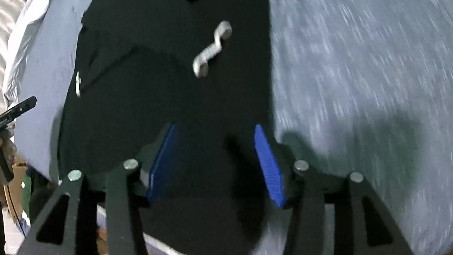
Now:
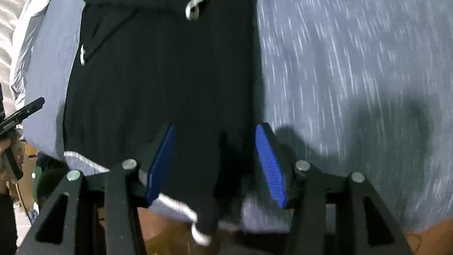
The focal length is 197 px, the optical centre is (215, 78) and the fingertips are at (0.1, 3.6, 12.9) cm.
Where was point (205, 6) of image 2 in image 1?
[215, 59]
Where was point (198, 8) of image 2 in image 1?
[208, 64]
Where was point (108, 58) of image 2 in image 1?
[106, 94]
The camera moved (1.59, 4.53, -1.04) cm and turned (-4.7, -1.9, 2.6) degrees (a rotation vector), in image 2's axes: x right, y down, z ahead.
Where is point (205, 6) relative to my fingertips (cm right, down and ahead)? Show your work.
Match in image 1: (215, 59)
Lens distortion: too large to triangulate
Depth by eye: about 19.7 cm
Right of the camera: about -1.1 cm
Down from the camera: about -7.5 cm
Offset = (right, down, depth) - fingertips = (-1.1, -7.5, 19.7) - (0.1, 3.6, 12.9) = (-1.2, -11.1, 6.8) cm
Between the fingers? no
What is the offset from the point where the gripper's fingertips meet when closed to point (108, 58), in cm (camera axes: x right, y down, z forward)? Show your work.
Match in image 1: (106, 94)
Lens distortion: too large to triangulate
Depth by eye: about 28.3 cm
Right of the camera: about -17.4 cm
Down from the camera: about -3.1 cm
Offset = (right, down, depth) - fingertips = (-17.4, -3.1, 28.3) - (0.1, 3.6, 12.9) = (-17.5, -6.7, 15.4) cm
Between the fingers? no
